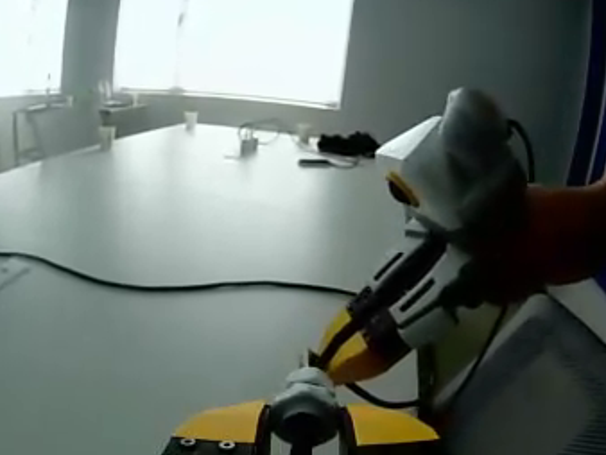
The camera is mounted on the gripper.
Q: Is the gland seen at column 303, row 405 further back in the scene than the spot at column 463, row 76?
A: no
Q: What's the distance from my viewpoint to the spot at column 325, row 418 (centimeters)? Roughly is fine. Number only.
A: 11
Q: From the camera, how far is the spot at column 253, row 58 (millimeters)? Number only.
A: 2488
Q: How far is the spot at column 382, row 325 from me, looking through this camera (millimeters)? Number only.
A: 231
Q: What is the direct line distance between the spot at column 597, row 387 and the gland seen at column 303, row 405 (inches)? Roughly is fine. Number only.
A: 9
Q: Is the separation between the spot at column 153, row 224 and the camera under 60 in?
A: yes
